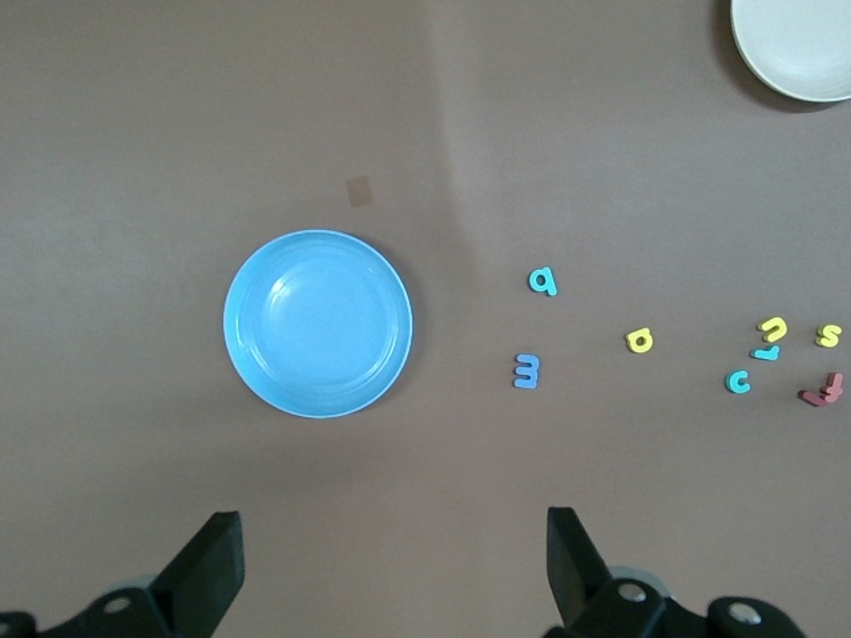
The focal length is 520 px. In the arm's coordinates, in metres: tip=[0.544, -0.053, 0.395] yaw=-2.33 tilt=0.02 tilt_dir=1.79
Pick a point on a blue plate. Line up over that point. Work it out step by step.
Blue plate: at (317, 306)
Spot straight below the gripper: (424, 344)
Error right in the picture ≈ -0.114 m
Error up in the picture ≈ 0.045 m
Picture right, in the arm's axes = (cos(yaw), sin(yaw)) = (cos(-2.33), sin(-2.33)) = (-0.688, -0.725)
Picture up, in the arm's axes = (-sin(yaw), cos(yaw)) = (0.725, -0.688)
Move = error right * picture right + error up * picture up = -0.114 * (-0.688, -0.725) + 0.045 * (0.725, -0.688) = (0.111, 0.052) m
New position = tip + move = (0.544, -0.053) + (0.111, 0.052) = (0.655, -0.001) m
Distance to move = sqrt(0.111^2 + 0.052^2) = 0.123 m
Lined up before the move (within 0.02 m)? 0.123 >= 0.02, so no
